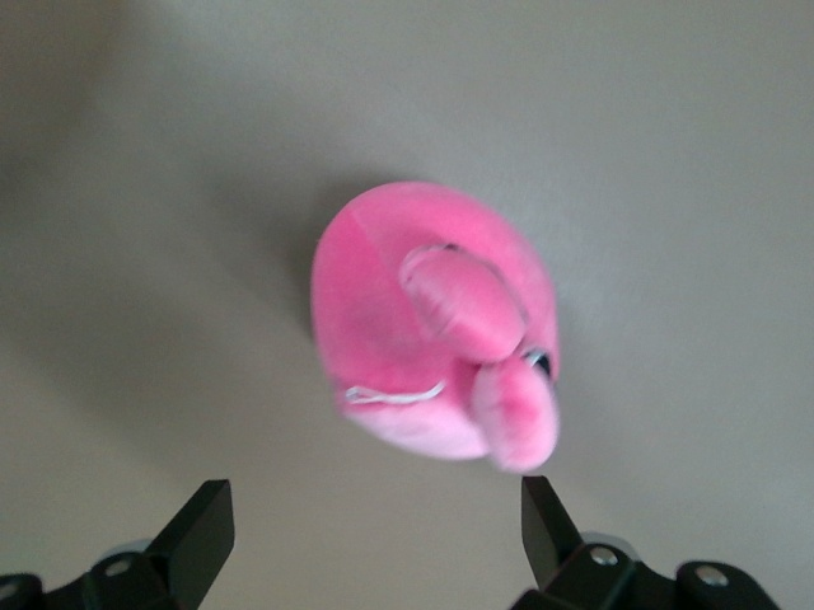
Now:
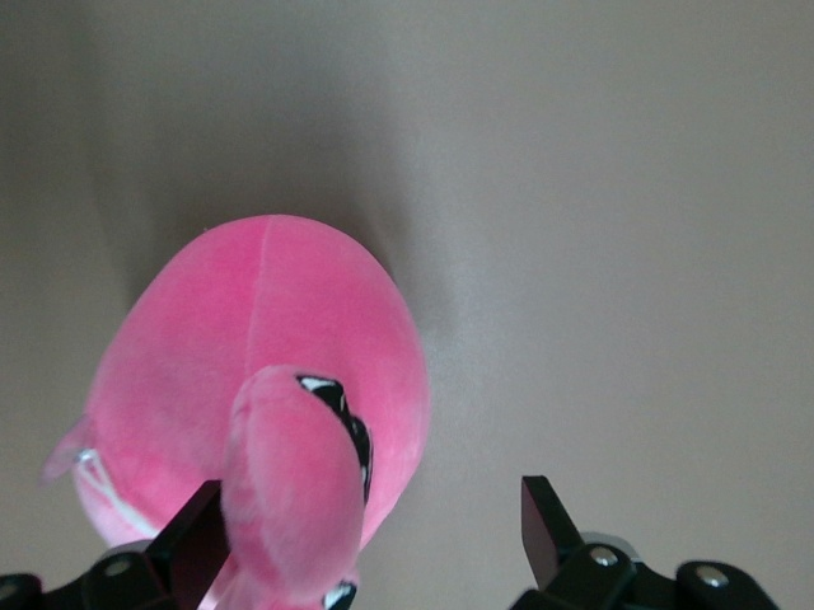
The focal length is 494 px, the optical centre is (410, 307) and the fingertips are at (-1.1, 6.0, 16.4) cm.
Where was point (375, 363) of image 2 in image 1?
[470, 231]
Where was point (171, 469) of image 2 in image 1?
[399, 362]
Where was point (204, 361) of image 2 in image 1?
[373, 295]
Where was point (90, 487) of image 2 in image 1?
[367, 403]
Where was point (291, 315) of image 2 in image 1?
[402, 237]
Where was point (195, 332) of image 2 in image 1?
[357, 286]
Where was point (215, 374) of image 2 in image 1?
[384, 295]
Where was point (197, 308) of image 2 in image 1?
[349, 275]
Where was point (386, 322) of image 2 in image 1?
[458, 205]
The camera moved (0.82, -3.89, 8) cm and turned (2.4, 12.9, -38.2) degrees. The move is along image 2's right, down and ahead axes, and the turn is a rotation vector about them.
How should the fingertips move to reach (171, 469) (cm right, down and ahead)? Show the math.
Same point in image 1: (399, 362)
Lens distortion: small
Without the rotation = (399, 362) rotated by (-2.4, -12.9, 38.2) degrees = (253, 328)
Parallax in y = 328 - 469 = -141 px
Pixels from centre = 328 - 307 = 21 px
Depth = (focal length × move down - pixels from centre × move ahead) / parallax = (494 × (-3.89) - 21 × 8) / (-141) = (-1921.66 - 168) / (-141) = -2089.66 / (-141) = 14.8 cm
Right of the camera = (x - centre x) × depth / focal length = (171 - 410) × 14.8 / 494 = -7.2 cm
Down from the camera = (y - centre y) × depth / focal length = (469 - 307) × 14.8 / 494 = 4.9 cm
From the fingertips = (right, down, depth) - fingertips = (-7.2, 4.9, 14.8) - (-1.1, 6.0, 16.4) = (-6.1, -1.1, -1.6) cm
Between the fingers? no
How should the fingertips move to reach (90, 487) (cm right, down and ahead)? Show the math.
Same point in image 1: (367, 403)
Lens distortion: small
Without the rotation = (367, 403) rotated by (-2.4, -12.9, 38.2) degrees = (196, 342)
Parallax in y = 342 - 487 = -145 px
Pixels from centre = 342 - 307 = 35 px
Depth = (focal length × move down - pixels from centre × move ahead) / parallax = (494 × (-3.89) - 35 × 8) / (-145) = (-1921.66 - 280) / (-145) = -2201.66 / (-145) = 15.2 cm
Right of the camera ≈ -10.0 cm
Down from the camera ≈ 5.6 cm
From the fingertips = (right, down, depth) - fingertips = (-10.0, 5.6, 15.2) - (-1.1, 6.0, 16.4) = (-8.9, -0.4, -1.2) cm
Between the fingers? no
